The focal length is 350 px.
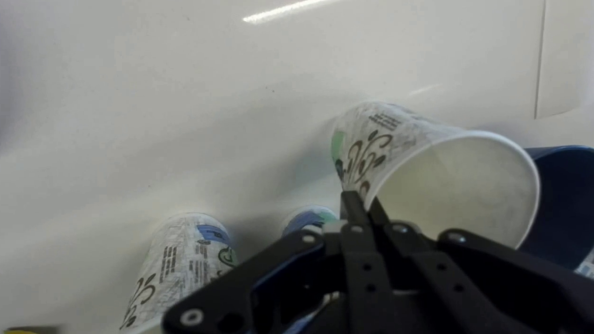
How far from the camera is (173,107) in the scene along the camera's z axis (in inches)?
8.95

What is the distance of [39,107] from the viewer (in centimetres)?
20.7

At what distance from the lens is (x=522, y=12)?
26.5 centimetres

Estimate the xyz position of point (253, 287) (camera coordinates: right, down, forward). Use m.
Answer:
(-0.012, 0.033, 0.095)

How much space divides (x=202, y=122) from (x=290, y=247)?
14.9 cm

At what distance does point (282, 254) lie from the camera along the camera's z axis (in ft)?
0.36

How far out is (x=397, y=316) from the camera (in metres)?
0.08

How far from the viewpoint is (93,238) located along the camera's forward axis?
252 mm

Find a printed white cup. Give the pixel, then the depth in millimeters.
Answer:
(432, 172), 198 millimeters

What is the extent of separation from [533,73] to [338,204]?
0.649 ft

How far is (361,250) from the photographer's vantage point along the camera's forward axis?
0.11 meters

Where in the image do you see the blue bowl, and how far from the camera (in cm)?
(567, 201), 32.4 cm

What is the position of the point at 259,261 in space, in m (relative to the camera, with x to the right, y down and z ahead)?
(-0.012, 0.029, 0.107)

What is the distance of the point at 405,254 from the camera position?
108 mm

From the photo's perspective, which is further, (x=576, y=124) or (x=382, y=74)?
(x=576, y=124)

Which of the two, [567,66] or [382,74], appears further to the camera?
[567,66]

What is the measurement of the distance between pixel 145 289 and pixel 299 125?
146mm

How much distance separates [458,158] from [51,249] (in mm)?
276

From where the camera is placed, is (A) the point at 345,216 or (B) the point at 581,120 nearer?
(A) the point at 345,216
